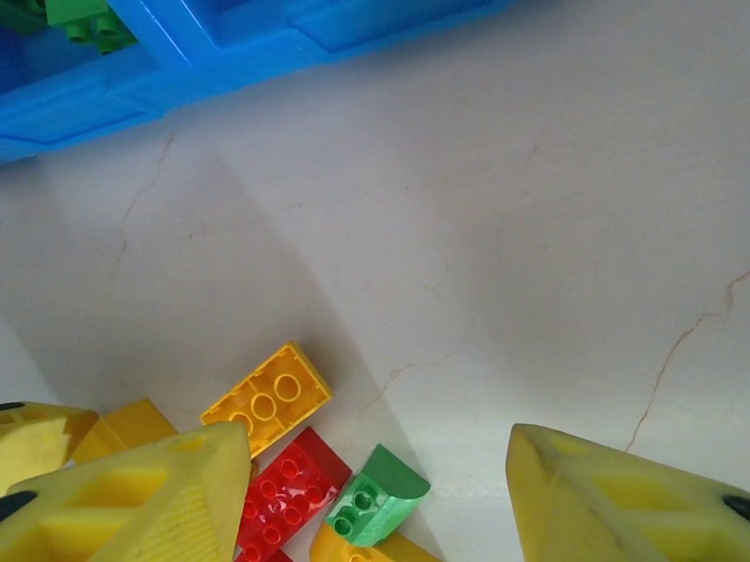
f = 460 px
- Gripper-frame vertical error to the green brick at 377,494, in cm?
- 9.5 cm down
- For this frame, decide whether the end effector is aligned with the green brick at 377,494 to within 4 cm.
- no
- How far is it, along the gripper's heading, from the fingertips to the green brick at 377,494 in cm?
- about 6.3 cm
